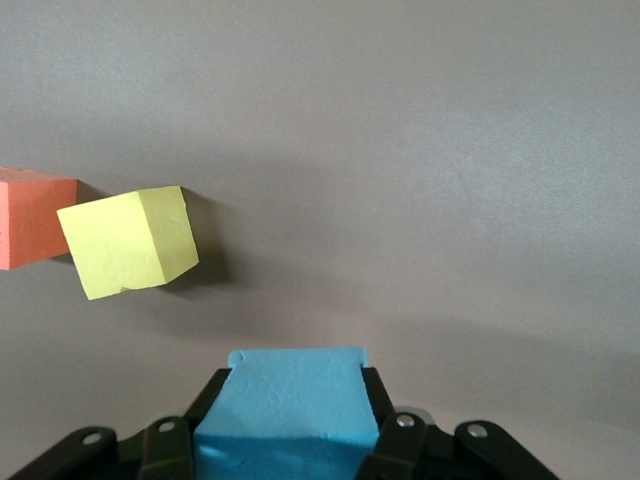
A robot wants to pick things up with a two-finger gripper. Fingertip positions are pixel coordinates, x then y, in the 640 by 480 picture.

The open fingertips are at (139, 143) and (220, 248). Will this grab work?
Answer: No

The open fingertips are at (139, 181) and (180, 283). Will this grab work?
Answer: Yes

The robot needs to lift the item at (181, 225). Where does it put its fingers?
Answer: [[98, 189], [166, 289]]

